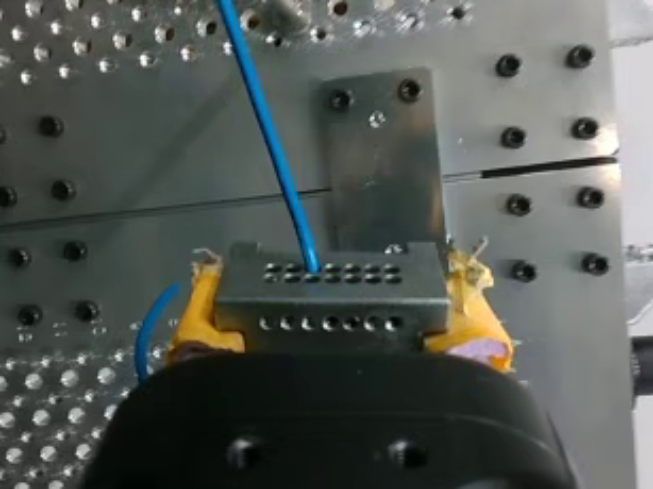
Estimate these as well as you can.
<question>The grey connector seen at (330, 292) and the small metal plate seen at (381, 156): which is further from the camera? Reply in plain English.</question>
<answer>The small metal plate lies farther out.</answer>
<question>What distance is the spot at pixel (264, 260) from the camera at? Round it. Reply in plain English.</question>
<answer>Approximately 13 cm.</answer>
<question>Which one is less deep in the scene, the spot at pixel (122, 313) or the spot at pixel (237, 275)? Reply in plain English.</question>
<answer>The spot at pixel (237, 275).</answer>
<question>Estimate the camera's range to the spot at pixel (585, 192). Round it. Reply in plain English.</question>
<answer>Its depth is about 28 cm.</answer>
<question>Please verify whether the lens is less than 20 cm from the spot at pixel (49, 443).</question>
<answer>No</answer>
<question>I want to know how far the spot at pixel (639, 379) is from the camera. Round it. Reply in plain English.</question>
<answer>That's 32 cm.</answer>
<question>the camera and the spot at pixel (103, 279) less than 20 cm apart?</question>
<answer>No</answer>
